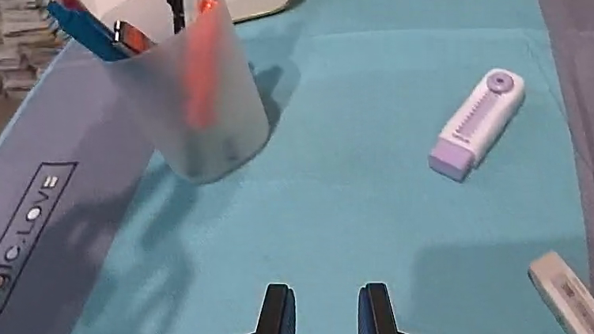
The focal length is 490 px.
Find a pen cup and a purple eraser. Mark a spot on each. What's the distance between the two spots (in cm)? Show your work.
Pen cup: at (190, 93), depth ≈ 22.9 cm
Purple eraser: at (453, 161), depth ≈ 23.4 cm
Difference across the image ≈ 13.3 cm
Depth difference = 23.4 − 22.9 = 0.5 cm
Total distance = √(difference across the image² + depth difference²) = √(13.3² + 0.5²) = 13.3 cm
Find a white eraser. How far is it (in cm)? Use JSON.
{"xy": [585, 322], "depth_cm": 17.3}
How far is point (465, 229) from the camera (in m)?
0.224
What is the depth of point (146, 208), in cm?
27.1
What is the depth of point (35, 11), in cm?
101.0
